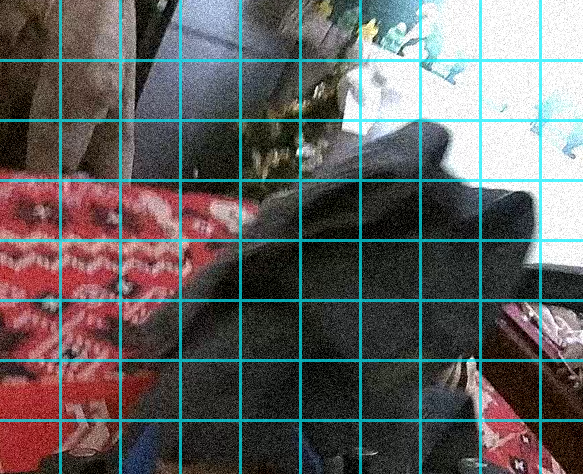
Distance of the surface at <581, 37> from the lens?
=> Its depth is about 1.008 metres.
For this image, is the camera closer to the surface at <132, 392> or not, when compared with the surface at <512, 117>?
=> Yes.
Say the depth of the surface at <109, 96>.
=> 1.069 metres, roughly.
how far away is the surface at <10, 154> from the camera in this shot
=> 1.215 metres or so.
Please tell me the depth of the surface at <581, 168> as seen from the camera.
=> 1.038 metres.
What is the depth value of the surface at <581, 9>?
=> Estimated at 1.002 metres.
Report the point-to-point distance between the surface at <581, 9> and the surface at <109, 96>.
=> Estimated: 1.145 metres.
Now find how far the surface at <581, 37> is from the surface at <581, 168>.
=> 0.321 metres or so.
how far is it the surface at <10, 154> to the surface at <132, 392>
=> Estimated: 1.155 metres.
